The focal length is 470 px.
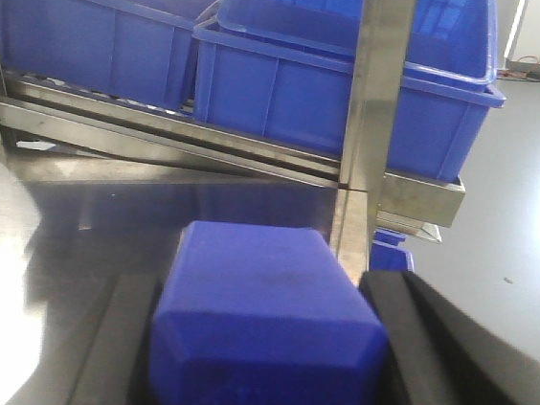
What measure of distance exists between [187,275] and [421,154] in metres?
0.70

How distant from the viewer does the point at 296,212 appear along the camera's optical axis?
2.121 feet

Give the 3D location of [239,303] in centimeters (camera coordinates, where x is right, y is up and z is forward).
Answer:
(-0.5, -1.8, 8.4)

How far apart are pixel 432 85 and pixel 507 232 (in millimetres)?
1638

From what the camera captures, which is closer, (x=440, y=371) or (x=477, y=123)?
(x=440, y=371)

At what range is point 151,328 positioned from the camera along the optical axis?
85mm

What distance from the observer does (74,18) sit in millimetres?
768

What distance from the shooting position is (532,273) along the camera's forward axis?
1.84 metres

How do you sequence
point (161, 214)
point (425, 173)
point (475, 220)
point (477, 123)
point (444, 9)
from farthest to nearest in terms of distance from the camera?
point (475, 220), point (444, 9), point (425, 173), point (477, 123), point (161, 214)

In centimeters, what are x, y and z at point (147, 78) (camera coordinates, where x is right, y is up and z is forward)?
(-21.3, 21.8, 81.2)

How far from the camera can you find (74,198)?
0.63 meters

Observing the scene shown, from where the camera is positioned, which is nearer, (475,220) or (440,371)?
(440,371)

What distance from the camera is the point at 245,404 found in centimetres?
7.9

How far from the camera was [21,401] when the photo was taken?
7.1cm

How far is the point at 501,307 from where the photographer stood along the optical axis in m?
1.67

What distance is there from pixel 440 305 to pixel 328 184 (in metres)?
0.64

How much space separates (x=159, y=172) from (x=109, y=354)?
66.0 centimetres

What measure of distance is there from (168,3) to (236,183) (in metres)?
0.43

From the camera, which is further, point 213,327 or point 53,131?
point 53,131

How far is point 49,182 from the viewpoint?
2.191ft

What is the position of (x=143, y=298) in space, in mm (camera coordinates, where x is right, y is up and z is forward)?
(-26, -19, 97)

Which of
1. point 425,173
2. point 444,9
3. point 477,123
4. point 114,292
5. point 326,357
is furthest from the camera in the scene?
point 444,9

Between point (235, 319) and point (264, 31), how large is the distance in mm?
671
